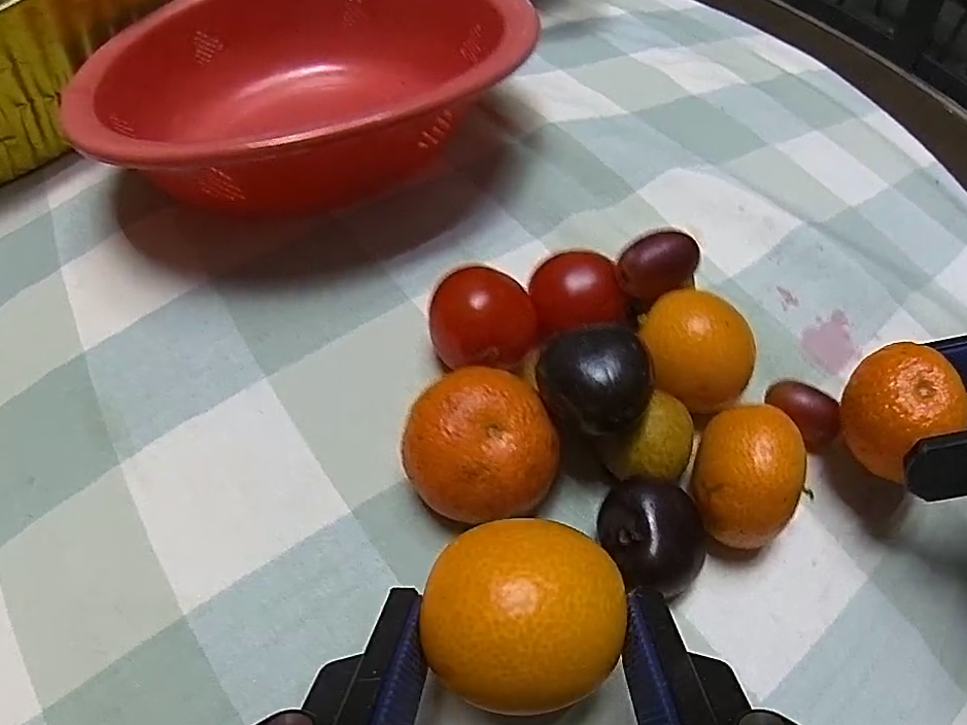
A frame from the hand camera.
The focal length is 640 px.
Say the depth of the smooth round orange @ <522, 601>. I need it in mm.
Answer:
103 mm
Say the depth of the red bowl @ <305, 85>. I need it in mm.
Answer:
267 mm
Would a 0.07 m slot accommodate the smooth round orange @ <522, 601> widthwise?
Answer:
yep
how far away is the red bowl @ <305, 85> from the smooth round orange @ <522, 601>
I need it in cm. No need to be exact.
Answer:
28 cm
